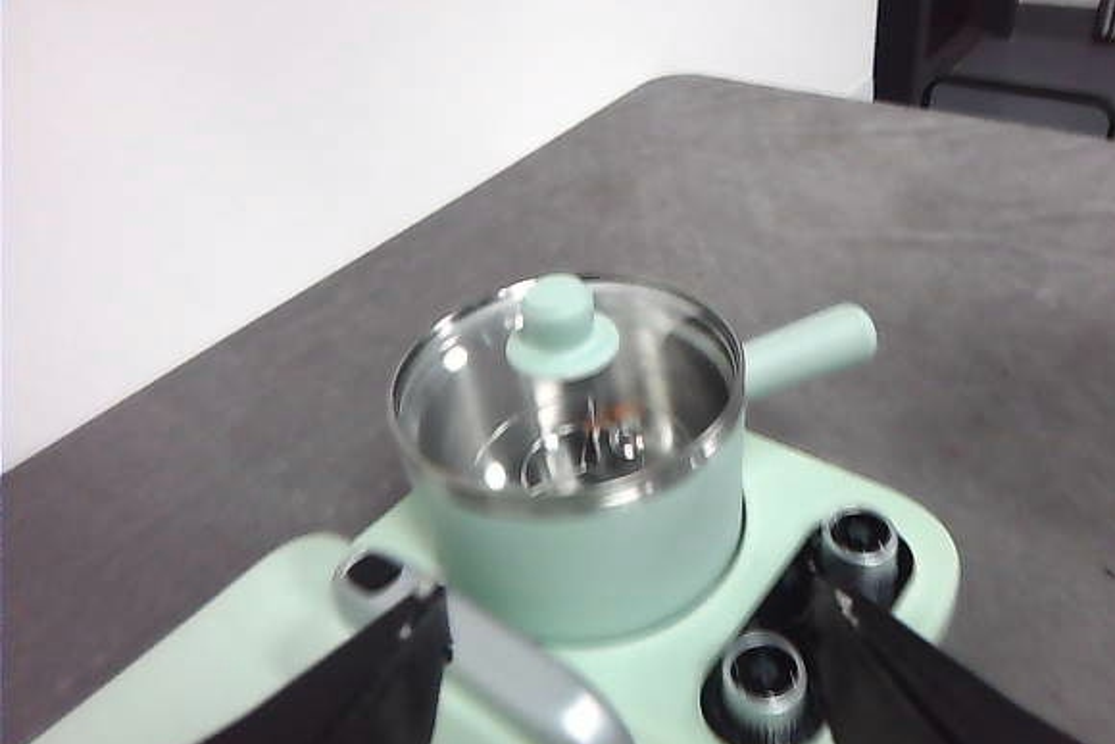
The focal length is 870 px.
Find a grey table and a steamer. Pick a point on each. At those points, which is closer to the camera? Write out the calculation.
Grey table: at (1000, 281), depth ~ 67.1 cm
Steamer: at (579, 533), depth ~ 34.0 cm
Compare the depths: 34.0 < 67.1
Closer to the camera: steamer
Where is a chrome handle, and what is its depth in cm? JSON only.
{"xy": [521, 687], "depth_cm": 29.2}
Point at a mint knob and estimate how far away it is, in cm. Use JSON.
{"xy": [560, 329], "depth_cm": 36.2}
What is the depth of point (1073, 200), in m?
0.75
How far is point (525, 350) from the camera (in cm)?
37.7
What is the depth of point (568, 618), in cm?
37.2
